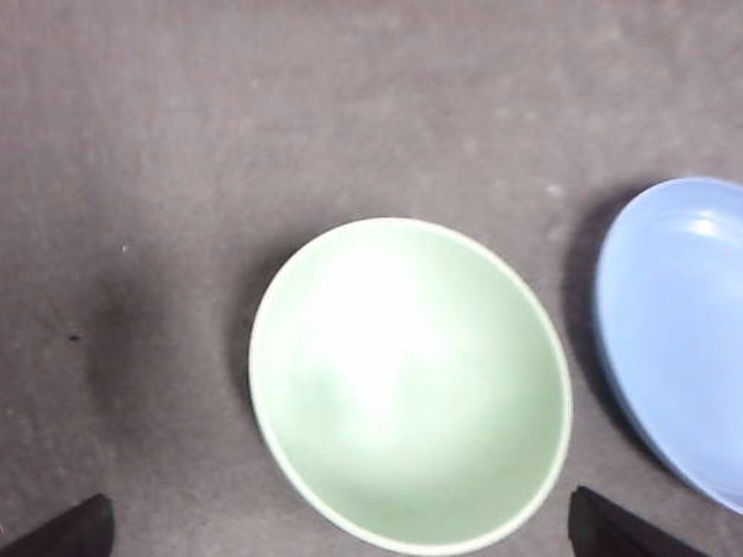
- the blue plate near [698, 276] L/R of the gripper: right
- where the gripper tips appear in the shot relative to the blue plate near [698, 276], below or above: below
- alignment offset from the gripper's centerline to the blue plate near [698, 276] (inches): 8.2 right; 1.0 down
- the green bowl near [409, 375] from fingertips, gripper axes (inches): 1.2 right; 2.0 down; 7.3 forward
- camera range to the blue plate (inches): 15.5
